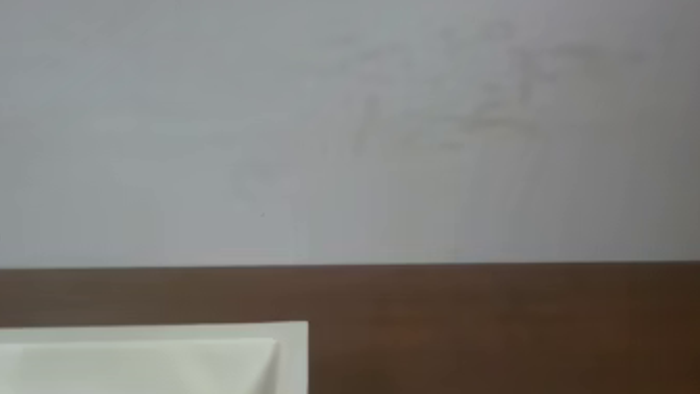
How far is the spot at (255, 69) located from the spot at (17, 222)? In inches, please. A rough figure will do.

I'd say 11 in.

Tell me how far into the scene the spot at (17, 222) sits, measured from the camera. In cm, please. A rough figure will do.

Somewhere near 62 cm.

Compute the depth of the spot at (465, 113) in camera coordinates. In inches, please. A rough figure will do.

Maybe 23 in.

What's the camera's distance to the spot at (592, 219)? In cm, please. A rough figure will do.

Maybe 62 cm.

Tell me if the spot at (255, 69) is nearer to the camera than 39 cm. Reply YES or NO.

NO

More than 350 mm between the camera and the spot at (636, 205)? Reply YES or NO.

YES

